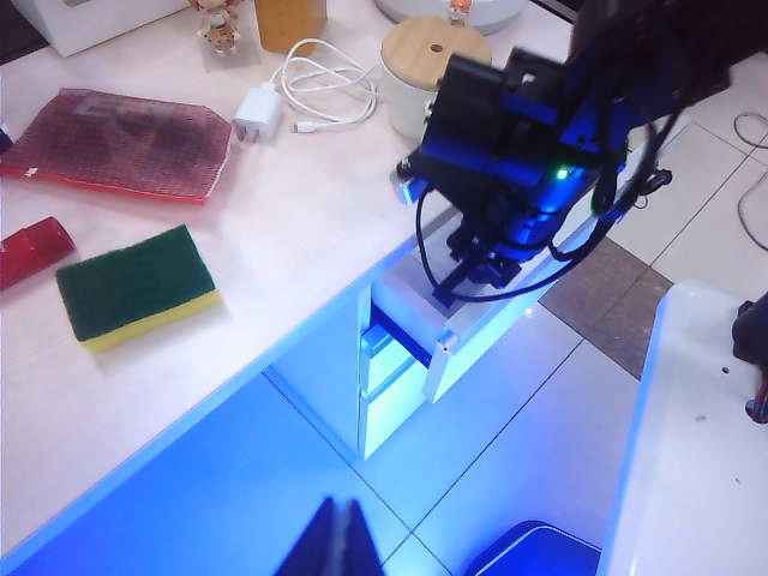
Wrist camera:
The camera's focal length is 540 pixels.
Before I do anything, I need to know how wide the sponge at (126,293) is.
The width of the sponge at (126,293) is 6.8 cm.
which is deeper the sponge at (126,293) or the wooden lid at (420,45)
Measured from the camera, the farther of the sponge at (126,293) and the wooden lid at (420,45) is the wooden lid.
